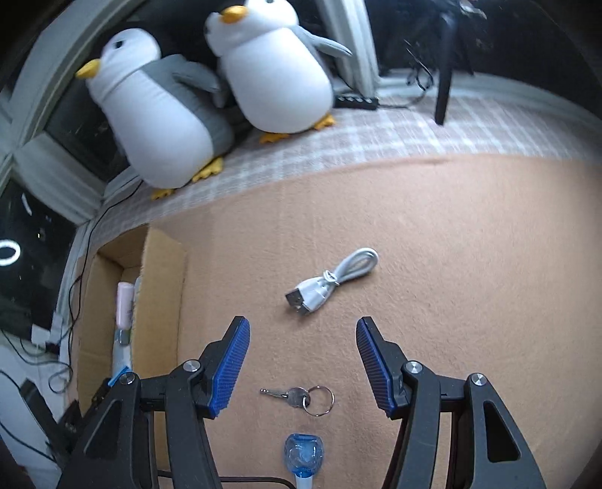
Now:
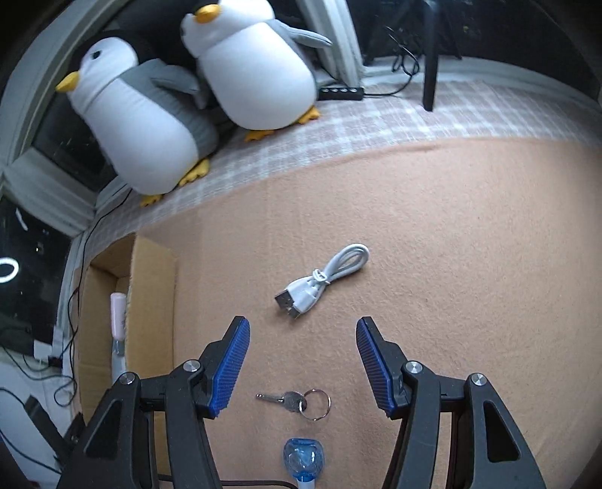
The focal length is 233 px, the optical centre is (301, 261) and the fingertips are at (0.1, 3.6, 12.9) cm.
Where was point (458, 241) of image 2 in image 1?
[461, 251]
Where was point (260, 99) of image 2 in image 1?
[278, 103]
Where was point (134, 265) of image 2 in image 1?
[146, 255]
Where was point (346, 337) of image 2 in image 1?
[352, 337]
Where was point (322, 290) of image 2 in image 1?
[331, 291]
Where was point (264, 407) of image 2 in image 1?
[267, 403]
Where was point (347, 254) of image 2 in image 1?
[357, 257]
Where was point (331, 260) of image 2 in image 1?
[341, 263]
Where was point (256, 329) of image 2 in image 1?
[264, 326]
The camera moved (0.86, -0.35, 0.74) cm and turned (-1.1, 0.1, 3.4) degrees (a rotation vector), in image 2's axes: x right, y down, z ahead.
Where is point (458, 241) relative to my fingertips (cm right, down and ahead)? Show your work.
In image 1: (461, 251)
Lens distortion: too large to triangulate
Depth by eye ≈ 15.5 cm
Right of the camera ≈ 12.4 cm
Down from the camera ≈ -1.6 cm
From the fingertips = (right, down, depth) − fingertips = (12.4, -1.6, 15.5) − (0.1, 3.6, 12.9) = (12.3, -5.2, 2.6) cm
Is that point where the fingertips would close? no
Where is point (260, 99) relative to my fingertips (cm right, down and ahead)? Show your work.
In image 1: (278, 103)
Lens distortion: too large to triangulate
Depth by eye ≈ 21.0 cm
Right of the camera ≈ -4.6 cm
Down from the camera ≈ -18.1 cm
From the fingertips = (right, down, depth) − fingertips = (-4.6, -18.1, 21.0) − (0.1, 3.6, 12.9) = (-4.7, -21.7, 8.1) cm
Is that point where the fingertips would close? no
